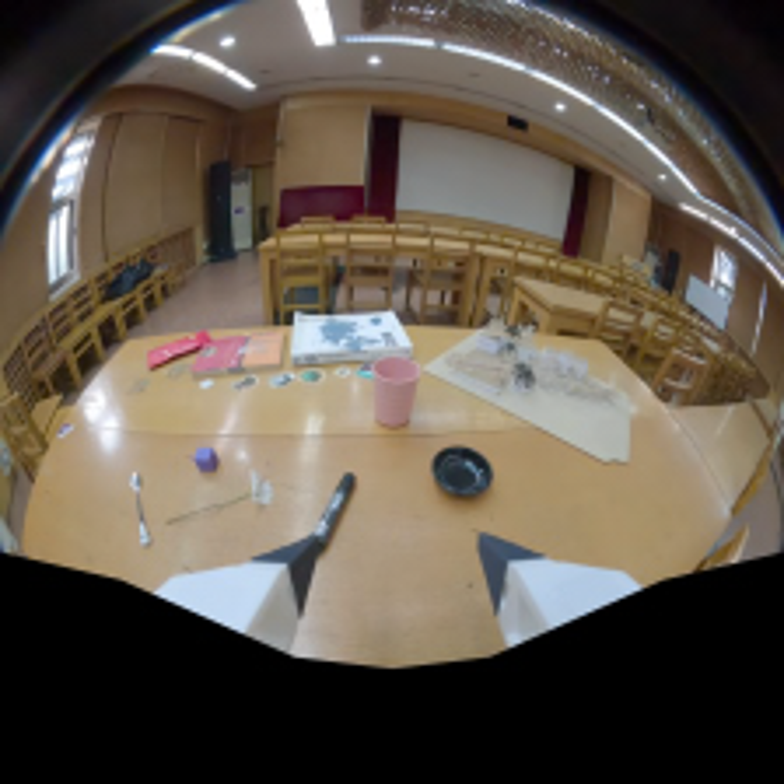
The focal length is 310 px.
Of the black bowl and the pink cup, the black bowl is less tall.
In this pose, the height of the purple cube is 1.0 inches.
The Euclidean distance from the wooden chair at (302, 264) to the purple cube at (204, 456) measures 81.9 inches.
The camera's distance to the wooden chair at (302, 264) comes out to 84.1 inches.
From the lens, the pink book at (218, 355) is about 26.1 inches away.
